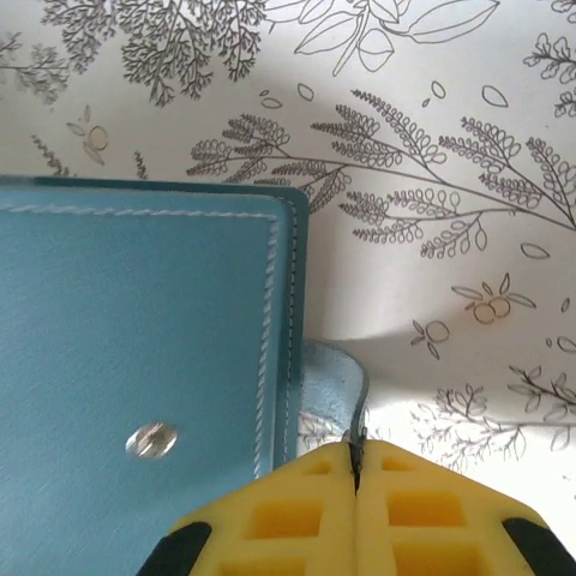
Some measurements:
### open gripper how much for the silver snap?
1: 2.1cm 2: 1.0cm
2

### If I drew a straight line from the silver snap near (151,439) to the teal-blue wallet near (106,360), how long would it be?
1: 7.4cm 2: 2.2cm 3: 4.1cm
2

